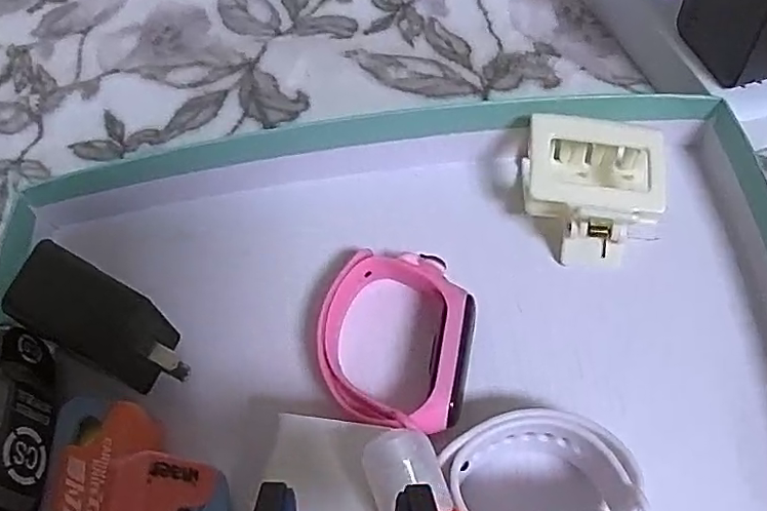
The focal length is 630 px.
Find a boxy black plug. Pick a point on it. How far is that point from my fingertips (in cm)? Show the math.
Where the fingertips would meet: pixel (341, 509), depth ≈ 12.9 cm
Boxy black plug: pixel (90, 312), depth ≈ 19.3 cm
Ahead = object depth − fingertip depth = 19.3 − 12.9 = 6.4 cm
Right of the fingertips ≈ -8.0 cm
Down from the fingertips ≈ -4.4 cm
Total distance = √(ahead² + right² + down²) = √(6.4² + (-8.0)² + (-4.4)²) = 11.1 cm
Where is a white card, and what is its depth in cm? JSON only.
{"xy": [326, 497], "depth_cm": 17.1}
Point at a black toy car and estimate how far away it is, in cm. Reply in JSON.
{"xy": [8, 425], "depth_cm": 18.3}
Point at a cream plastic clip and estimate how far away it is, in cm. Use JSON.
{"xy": [598, 168], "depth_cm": 20.3}
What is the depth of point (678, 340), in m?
0.20
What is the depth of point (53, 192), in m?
0.24
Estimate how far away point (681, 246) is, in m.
0.21
